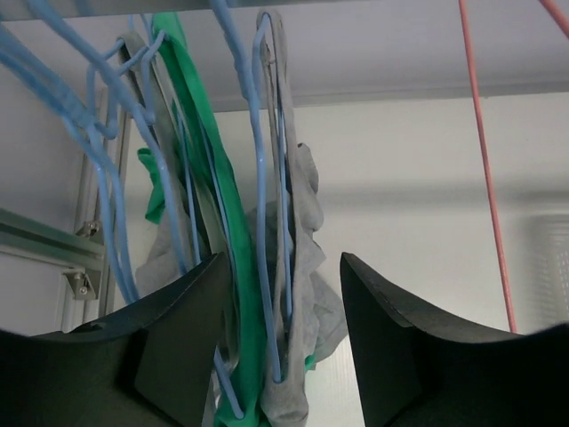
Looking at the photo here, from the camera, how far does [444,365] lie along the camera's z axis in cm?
5.1

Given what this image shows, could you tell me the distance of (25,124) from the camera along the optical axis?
521 millimetres

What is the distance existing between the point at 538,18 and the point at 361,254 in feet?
1.395

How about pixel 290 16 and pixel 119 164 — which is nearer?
pixel 290 16

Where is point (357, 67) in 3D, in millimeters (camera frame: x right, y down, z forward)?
(118, -253, 577)

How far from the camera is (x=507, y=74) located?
0.603 m

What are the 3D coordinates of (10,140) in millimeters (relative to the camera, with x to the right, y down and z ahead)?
(-392, -111, 489)

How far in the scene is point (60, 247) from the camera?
426 millimetres

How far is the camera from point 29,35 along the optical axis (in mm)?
492

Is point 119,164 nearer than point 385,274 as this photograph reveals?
No

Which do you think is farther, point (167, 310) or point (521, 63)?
point (521, 63)

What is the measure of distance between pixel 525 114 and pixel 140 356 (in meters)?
0.730

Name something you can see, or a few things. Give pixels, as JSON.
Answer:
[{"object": "bright green garment", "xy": [200, 160]}, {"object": "thin blue wire hanger", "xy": [260, 177]}]

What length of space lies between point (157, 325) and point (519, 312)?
0.584 meters

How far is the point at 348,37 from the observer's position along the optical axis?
1.698 feet

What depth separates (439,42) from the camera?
0.531 metres

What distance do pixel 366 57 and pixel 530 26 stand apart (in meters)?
0.236

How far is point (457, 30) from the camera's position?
0.512m
